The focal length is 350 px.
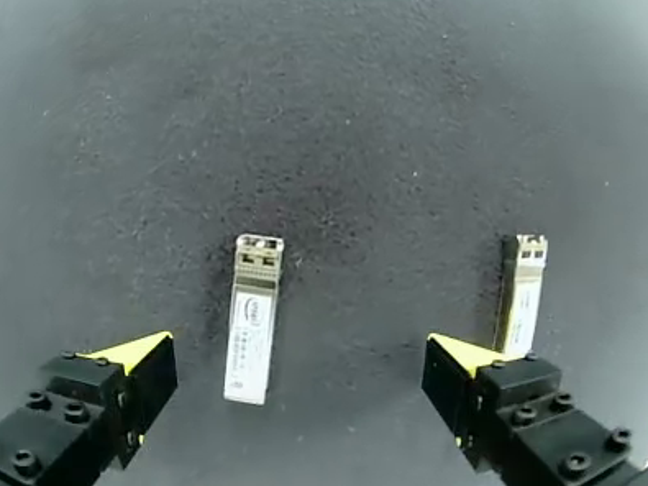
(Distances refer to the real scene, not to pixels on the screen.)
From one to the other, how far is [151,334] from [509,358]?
11.3 centimetres

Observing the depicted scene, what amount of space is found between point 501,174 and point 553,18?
0.096 m

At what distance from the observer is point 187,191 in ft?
0.350

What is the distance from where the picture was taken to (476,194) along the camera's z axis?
112 millimetres

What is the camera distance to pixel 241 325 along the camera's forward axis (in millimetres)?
102

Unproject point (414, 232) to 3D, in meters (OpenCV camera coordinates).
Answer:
(0.030, -0.003, 0.111)

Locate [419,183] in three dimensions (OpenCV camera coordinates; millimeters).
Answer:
(32, -19, 111)

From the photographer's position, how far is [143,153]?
0.106m

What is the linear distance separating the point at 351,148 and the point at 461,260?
0.174 ft

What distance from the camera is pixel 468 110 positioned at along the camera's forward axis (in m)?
0.111

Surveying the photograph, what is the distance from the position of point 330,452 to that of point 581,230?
130mm

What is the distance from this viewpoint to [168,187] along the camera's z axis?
106mm

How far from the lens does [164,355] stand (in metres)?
0.096

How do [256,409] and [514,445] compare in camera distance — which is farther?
[256,409]

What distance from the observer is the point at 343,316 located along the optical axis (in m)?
0.110

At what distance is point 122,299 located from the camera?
0.105 metres

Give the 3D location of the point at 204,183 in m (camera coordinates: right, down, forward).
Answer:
(-0.039, -0.019, 0.107)

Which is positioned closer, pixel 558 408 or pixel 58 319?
pixel 558 408

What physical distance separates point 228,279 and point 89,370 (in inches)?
2.13

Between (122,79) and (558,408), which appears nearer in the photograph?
(558,408)

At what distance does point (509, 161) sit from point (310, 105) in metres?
0.075
